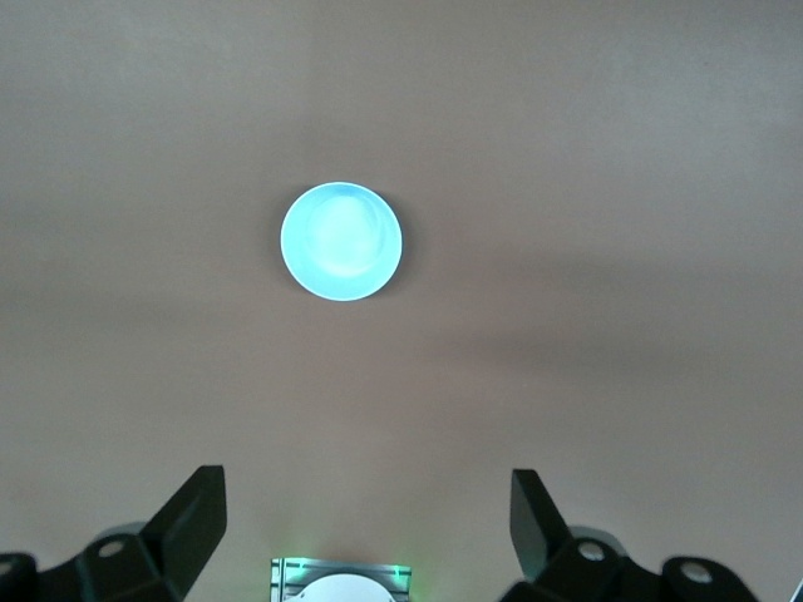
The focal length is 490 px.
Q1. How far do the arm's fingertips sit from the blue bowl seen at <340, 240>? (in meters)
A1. Distance is 0.383 m.

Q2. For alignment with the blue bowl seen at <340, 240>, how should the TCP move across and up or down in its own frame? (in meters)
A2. It's 0.054 m left and 0.085 m up in the gripper's frame.

